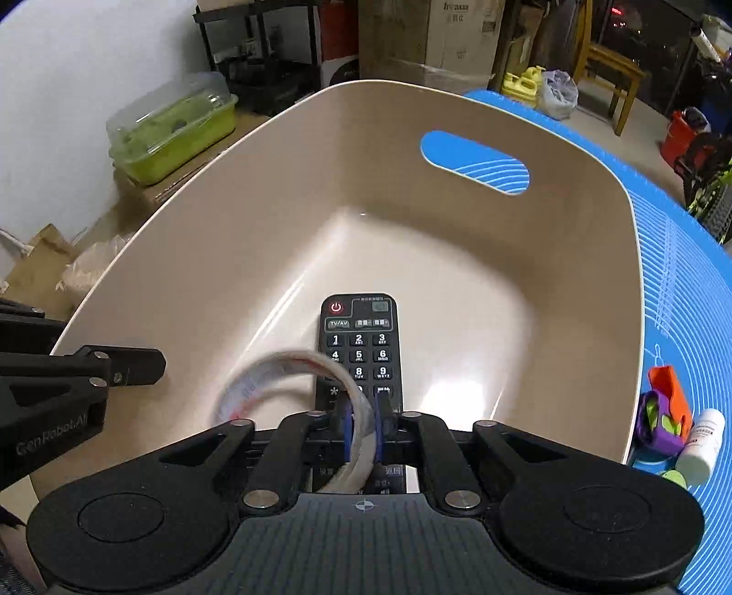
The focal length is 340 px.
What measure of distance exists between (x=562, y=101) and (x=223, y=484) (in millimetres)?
1816

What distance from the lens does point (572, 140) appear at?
373mm

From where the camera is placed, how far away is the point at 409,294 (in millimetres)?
247

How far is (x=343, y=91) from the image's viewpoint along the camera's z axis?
190mm

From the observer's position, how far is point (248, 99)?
0.789 metres

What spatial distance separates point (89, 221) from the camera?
809 mm

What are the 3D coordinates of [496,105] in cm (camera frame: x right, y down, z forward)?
(19.5, -32.5, 40.7)

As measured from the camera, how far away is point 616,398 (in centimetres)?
10.0

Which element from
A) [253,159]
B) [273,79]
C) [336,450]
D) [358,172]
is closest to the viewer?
[336,450]

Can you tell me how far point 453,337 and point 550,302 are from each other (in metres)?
0.076

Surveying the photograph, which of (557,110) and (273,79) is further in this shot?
(557,110)

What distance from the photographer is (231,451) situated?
7.4cm

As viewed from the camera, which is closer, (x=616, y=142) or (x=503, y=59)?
(x=503, y=59)

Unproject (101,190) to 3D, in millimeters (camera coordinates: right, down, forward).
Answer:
(-845, -426, 788)

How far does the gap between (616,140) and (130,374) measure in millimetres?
2073

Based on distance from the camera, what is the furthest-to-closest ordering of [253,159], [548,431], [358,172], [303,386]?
[358,172]
[303,386]
[253,159]
[548,431]

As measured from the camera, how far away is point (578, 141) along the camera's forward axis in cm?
37.4

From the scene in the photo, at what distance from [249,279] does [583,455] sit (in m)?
0.204

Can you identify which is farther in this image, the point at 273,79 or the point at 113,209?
the point at 113,209

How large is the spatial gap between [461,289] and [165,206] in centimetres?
20.4

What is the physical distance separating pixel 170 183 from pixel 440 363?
2.501 feet

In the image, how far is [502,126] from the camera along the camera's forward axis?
181mm

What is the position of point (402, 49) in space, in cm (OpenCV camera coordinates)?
(9.6, -71.7, 67.7)
